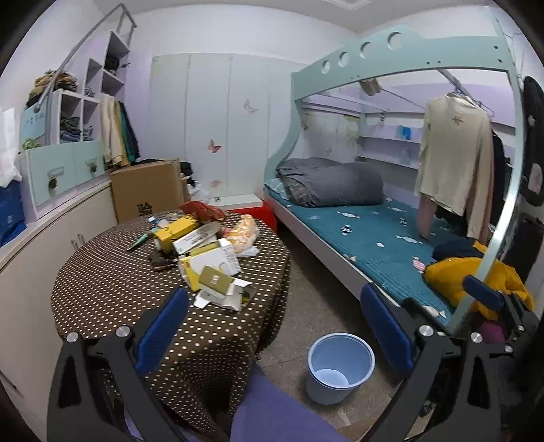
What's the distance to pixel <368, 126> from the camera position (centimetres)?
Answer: 204
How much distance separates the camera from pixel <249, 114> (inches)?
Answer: 69
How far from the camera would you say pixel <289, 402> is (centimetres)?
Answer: 32
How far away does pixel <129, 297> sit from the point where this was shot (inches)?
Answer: 11
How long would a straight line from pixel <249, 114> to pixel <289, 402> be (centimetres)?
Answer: 203
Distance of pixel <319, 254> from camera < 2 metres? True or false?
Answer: true
